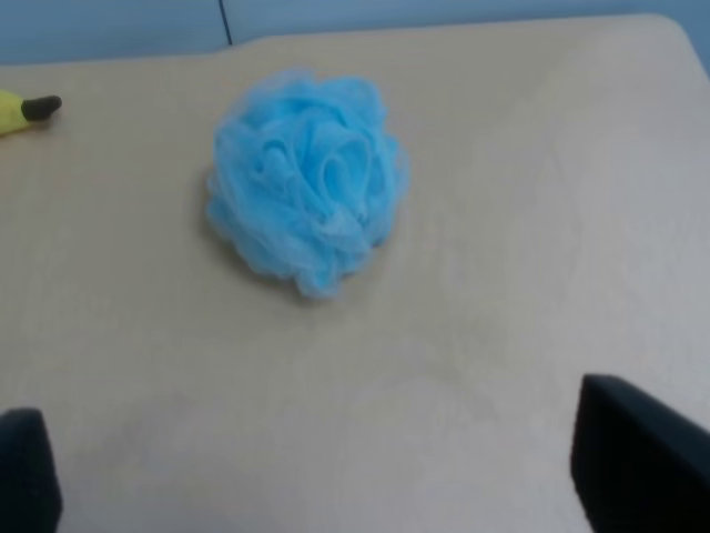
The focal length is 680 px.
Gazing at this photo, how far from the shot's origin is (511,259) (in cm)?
47.7

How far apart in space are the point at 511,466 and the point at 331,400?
11.4 cm

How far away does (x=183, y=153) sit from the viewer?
21.88 inches

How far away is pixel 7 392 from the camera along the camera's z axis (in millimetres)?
436

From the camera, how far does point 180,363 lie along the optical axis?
17.39 inches

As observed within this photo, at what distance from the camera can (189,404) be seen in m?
0.42

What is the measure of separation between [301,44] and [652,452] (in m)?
0.59

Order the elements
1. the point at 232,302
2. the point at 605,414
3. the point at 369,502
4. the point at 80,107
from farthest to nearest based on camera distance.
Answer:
1. the point at 80,107
2. the point at 232,302
3. the point at 369,502
4. the point at 605,414

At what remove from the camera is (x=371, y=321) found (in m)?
0.45

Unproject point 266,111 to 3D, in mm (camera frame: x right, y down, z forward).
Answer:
(-60, -107, 431)

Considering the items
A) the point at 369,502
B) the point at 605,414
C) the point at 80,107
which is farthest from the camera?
the point at 80,107

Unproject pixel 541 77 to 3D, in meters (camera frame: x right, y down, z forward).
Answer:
(0.155, -0.174, 0.587)

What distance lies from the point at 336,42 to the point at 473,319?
1.046ft

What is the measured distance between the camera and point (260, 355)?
0.44 m

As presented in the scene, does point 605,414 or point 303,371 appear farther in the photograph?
point 303,371

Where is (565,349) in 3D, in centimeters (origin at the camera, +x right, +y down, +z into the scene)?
(12.9, 4.3, 43.3)

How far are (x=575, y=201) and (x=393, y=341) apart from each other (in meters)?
0.18

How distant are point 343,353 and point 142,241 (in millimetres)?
179

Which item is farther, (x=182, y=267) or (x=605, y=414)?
(x=182, y=267)

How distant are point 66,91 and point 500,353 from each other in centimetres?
44.6

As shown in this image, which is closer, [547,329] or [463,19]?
[547,329]

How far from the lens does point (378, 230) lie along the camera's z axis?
0.45m

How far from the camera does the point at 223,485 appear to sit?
1.291 ft
